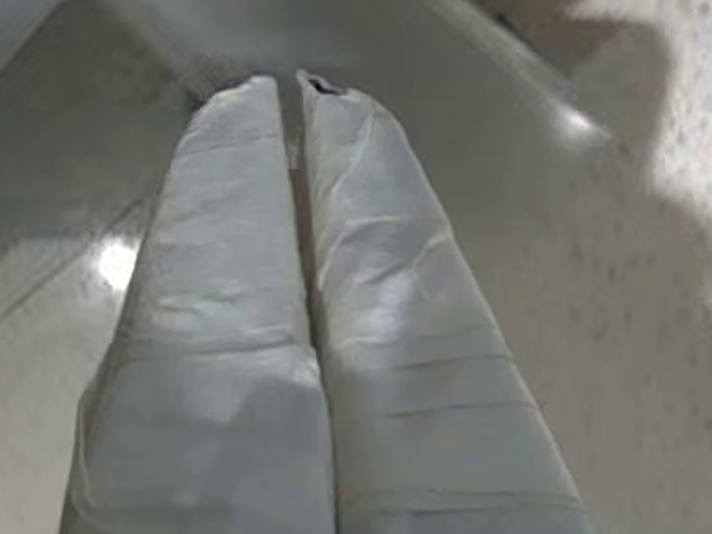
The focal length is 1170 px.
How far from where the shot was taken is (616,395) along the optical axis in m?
0.369

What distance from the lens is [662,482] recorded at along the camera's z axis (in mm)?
366

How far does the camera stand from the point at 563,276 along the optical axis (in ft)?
1.221

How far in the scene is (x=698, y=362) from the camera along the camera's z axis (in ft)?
1.187

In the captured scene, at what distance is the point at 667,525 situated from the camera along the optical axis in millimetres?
366
